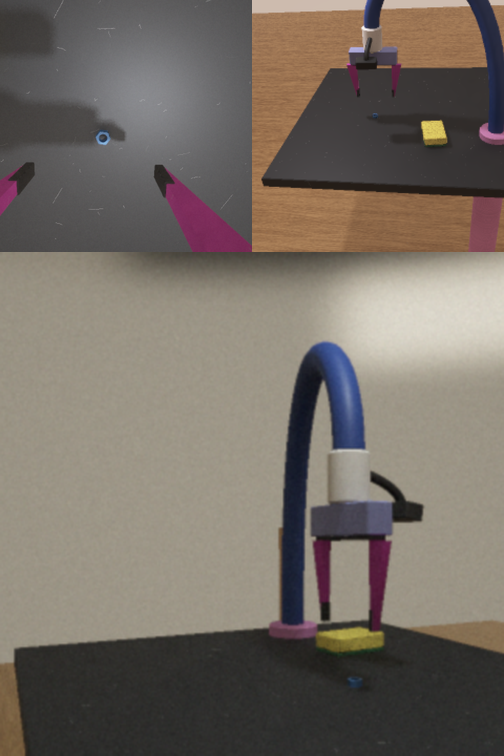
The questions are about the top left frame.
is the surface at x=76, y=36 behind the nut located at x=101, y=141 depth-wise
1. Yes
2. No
2. No
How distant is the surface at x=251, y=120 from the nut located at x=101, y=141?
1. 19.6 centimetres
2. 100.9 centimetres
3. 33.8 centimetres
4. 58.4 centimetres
1. 19.6 centimetres
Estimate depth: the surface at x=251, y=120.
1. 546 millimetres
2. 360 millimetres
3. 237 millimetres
3. 237 millimetres
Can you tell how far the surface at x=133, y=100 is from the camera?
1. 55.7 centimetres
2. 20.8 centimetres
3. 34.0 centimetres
2. 20.8 centimetres
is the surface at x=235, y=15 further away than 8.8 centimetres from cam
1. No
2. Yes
2. Yes
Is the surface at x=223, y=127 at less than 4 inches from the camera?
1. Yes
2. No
2. No
